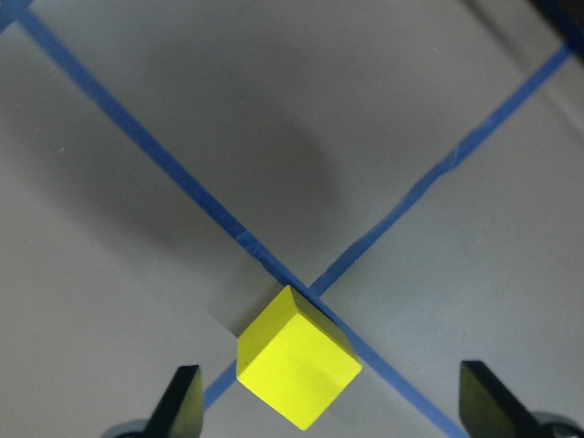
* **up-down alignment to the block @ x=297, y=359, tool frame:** 0.022 meters down
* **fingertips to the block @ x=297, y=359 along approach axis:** 0.060 meters
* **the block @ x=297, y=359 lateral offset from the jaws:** 0.011 meters to the left
